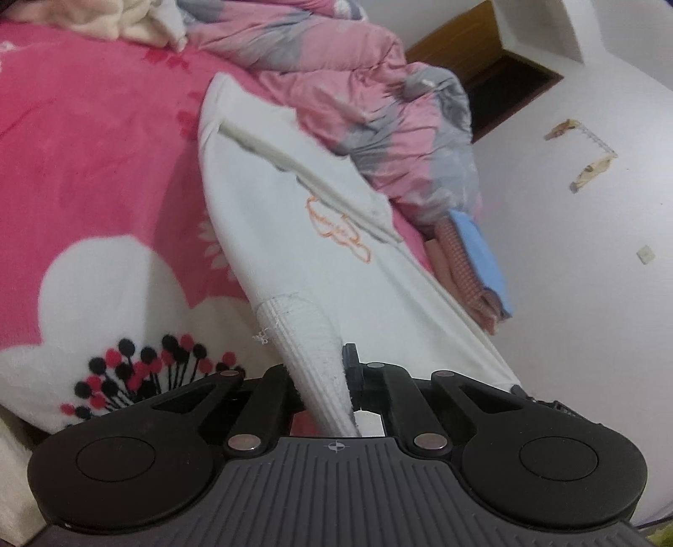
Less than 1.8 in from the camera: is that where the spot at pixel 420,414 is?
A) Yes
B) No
B
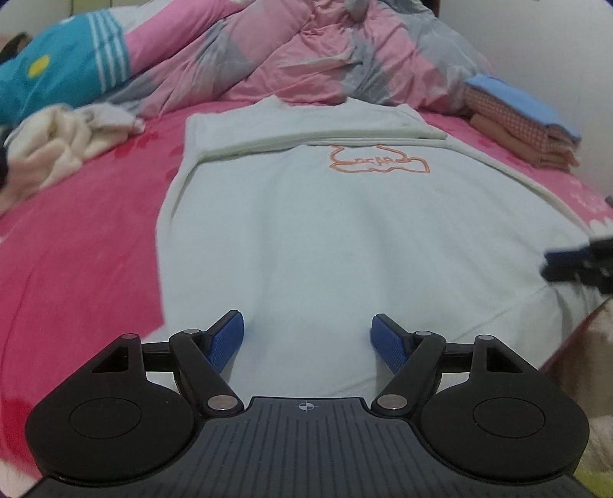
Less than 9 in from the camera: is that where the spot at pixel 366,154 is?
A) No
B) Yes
A
